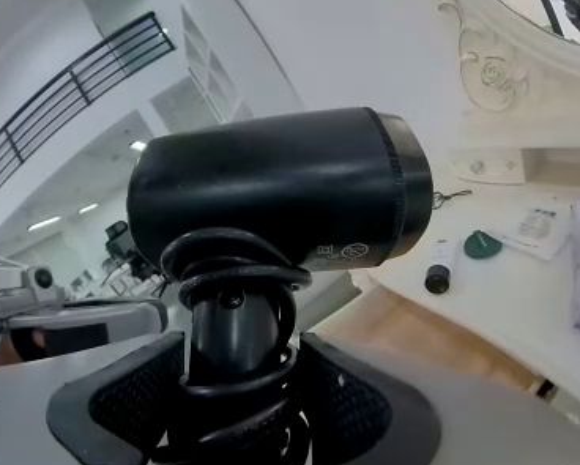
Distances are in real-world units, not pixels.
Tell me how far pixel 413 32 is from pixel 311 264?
0.677m

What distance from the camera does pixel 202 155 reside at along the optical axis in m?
0.093

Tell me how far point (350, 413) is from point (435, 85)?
2.340 feet

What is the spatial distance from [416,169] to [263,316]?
0.297ft

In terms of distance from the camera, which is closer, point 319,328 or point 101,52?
point 319,328

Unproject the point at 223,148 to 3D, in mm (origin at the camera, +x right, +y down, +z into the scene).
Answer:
(-27, -36, 94)

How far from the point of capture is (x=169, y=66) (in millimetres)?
2533

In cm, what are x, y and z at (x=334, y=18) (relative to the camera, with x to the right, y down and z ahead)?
(17.8, -67.4, 61.1)

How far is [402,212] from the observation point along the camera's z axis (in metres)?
0.101

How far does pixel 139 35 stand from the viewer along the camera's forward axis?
2339mm

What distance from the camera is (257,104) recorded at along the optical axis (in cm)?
109.9

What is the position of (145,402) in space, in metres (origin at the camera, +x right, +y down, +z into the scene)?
(-0.050, 0.065, 0.068)

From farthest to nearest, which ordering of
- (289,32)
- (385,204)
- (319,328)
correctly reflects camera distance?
1. (289,32)
2. (319,328)
3. (385,204)

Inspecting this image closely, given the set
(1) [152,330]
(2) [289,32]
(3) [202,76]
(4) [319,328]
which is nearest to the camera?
(1) [152,330]

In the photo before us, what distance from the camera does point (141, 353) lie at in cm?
7.3

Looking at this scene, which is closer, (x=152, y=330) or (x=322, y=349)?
(x=322, y=349)

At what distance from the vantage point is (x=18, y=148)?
2026 millimetres

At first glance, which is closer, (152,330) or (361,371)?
(361,371)

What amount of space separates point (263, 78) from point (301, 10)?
16.97 inches

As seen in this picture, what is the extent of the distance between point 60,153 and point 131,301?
152.38 inches

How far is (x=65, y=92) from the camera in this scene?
84.63 inches

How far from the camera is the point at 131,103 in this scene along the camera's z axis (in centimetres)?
247.3

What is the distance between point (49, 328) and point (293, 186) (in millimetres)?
162
